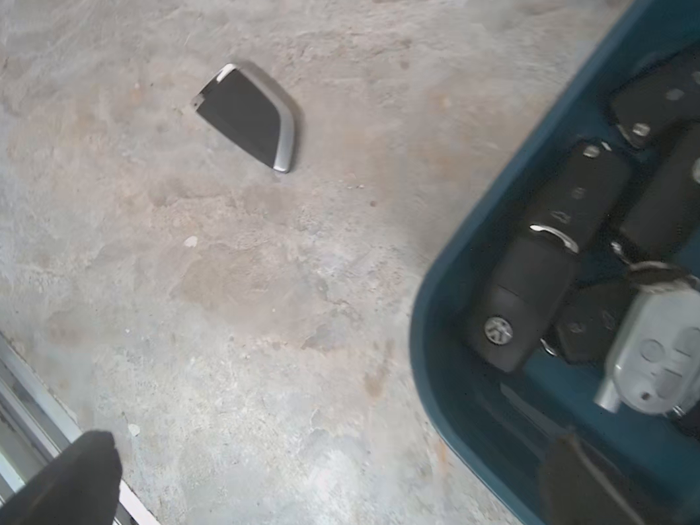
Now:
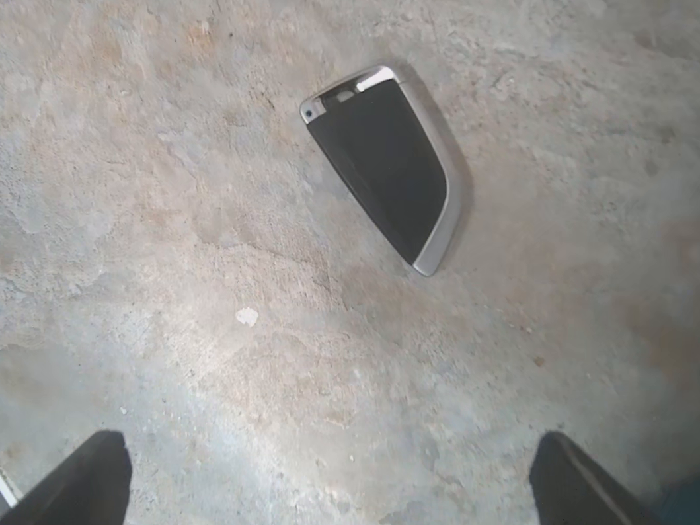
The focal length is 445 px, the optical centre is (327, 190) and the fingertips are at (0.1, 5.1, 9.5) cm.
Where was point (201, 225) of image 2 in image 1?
[154, 196]
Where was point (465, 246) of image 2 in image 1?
[309, 151]
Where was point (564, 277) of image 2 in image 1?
[374, 146]
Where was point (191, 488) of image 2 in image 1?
[178, 368]
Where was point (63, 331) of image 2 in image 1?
[84, 292]
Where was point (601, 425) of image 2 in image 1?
[425, 229]
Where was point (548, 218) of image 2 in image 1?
[353, 116]
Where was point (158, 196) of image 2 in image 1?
[127, 188]
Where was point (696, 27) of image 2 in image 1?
out of view
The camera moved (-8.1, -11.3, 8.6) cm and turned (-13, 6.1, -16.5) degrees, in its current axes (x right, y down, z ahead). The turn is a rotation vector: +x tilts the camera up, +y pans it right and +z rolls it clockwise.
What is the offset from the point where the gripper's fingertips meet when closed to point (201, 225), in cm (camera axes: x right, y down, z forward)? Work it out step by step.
In image 1: (154, 196)
Lens distortion: small
Without the rotation = (154, 196) rotated by (13, -6.1, 16.5) degrees = (111, 31)
Parallax in y = 31 - 225 = -194 px
Pixels from centre = 31 - 190 = -159 px
Depth = (focal length * move down - pixels from centre * move ahead) / parallax = (445 * (-11.3) - (-159) * 8.6) / (-194) = (-5028.5 - (-1367.4)) / (-194) = -3661.1 / (-194) = 18.9 cm
Right of the camera ≈ -5.3 cm
Down from the camera ≈ 1.3 cm
Offset = (right, down, depth) - fingertips = (-5.3, 1.3, 18.9) - (0.1, 5.1, 9.5) = (-5.4, -3.8, 9.4) cm
Is that point where the fingertips would close? no
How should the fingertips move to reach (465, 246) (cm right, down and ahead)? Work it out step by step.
In image 1: (309, 151)
Lens distortion: small
Without the rotation = (309, 151) rotated by (13, -6.1, 16.5) degrees = (287, 35)
Parallax in y = 35 - 246 = -211 px
Pixels from centre = 35 - 190 = -155 px
Depth = (focal length * move down - pixels from centre * move ahead) / parallax = (445 * (-11.3) - (-155) * 8.6) / (-211) = (-5028.5 - (-1333)) / (-211) = -3695.5 / (-211) = 17.5 cm
Right of the camera = (x - centre x) * depth / focal length = (465 - 327) * 17.5 / 445 = 5.4 cm
Down from the camera = (y - centre y) * depth / focal length = (246 - 190) * 17.5 / 445 = 2.2 cm
Offset = (right, down, depth) - fingertips = (5.4, 2.2, 17.5) - (0.1, 5.1, 9.5) = (5.3, -2.9, 8.0) cm
Is that point where the fingertips would close? no
